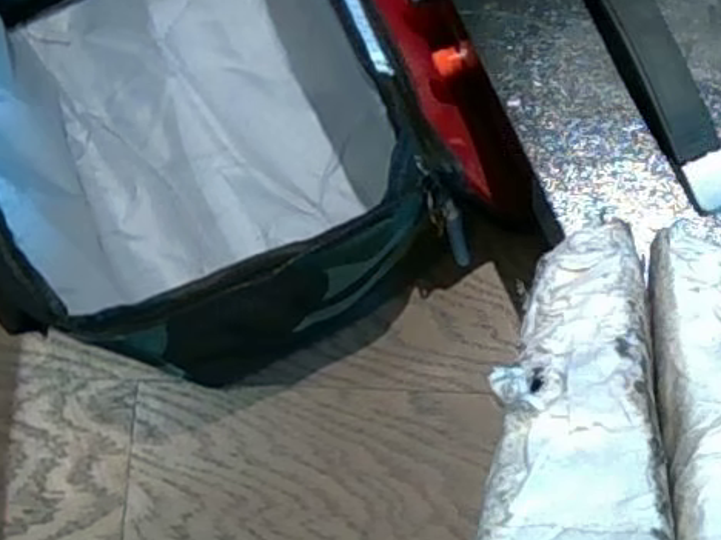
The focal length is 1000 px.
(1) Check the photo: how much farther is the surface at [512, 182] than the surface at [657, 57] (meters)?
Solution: 0.113 metres
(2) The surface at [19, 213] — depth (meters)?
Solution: 0.569 metres
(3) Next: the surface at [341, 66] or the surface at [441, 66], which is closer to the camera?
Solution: the surface at [441, 66]
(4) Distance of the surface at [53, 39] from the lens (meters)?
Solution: 0.746 metres
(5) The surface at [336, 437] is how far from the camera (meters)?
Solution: 0.654 metres
